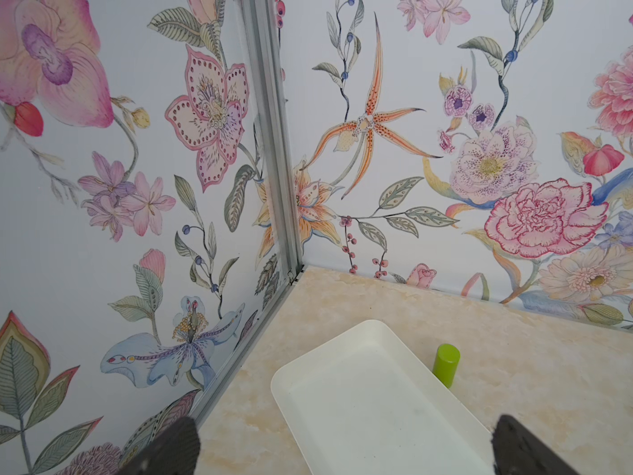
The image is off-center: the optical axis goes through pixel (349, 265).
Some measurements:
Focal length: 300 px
Compute the offset of the small green cylinder from the fingertips (where they meet when closed) in the camera frame, x right, y up, z backward, in m.
(0.133, -0.067, -0.302)
